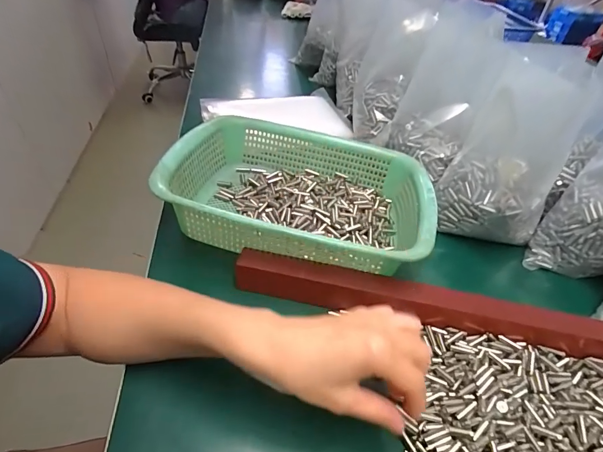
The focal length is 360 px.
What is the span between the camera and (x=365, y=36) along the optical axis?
0.651 metres

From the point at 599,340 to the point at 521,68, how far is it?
28.9cm

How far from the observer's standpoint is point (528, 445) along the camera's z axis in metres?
0.277

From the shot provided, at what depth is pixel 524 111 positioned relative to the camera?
16.42 inches

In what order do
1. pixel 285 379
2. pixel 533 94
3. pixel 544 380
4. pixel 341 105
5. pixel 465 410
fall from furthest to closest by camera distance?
pixel 341 105, pixel 533 94, pixel 544 380, pixel 465 410, pixel 285 379

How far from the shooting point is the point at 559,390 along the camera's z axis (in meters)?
0.320

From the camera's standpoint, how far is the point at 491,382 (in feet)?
1.015

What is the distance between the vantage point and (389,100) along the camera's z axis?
605 mm

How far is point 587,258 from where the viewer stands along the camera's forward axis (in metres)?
0.418

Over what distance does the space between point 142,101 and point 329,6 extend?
181.6 cm

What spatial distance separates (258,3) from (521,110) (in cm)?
138.1

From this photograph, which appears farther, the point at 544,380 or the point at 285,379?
the point at 544,380

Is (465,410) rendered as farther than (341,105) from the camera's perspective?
No

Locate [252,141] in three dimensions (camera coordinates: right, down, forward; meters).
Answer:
(-0.070, -0.122, 0.522)

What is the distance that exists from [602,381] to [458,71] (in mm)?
383

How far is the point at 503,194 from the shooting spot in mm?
427

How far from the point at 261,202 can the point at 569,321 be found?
0.357 metres

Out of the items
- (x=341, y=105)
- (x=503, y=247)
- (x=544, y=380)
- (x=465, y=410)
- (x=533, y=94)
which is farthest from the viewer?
(x=341, y=105)

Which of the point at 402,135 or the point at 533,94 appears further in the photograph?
the point at 402,135

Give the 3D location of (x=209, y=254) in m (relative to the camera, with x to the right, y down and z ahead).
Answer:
(-0.117, 0.036, 0.462)

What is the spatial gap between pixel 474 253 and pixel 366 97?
1.039 ft

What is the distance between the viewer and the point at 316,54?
0.870m

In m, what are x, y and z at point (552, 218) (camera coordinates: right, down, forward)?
(0.319, -0.010, 0.454)
